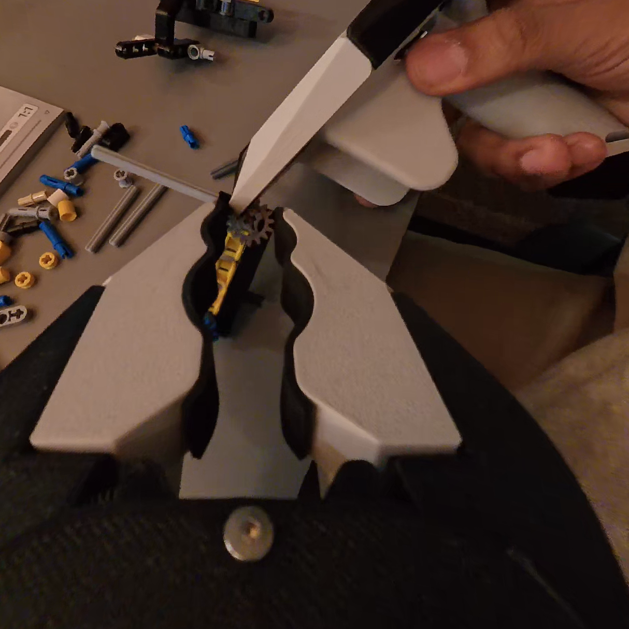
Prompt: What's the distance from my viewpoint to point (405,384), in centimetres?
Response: 7.9 cm

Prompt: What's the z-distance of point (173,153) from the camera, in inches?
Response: 7.9 in

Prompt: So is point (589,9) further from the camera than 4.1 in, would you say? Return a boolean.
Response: true

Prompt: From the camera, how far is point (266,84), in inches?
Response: 8.4 in

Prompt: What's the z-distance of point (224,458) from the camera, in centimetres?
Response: 16.1 cm

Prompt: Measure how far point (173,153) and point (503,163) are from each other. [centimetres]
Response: 15.1 cm

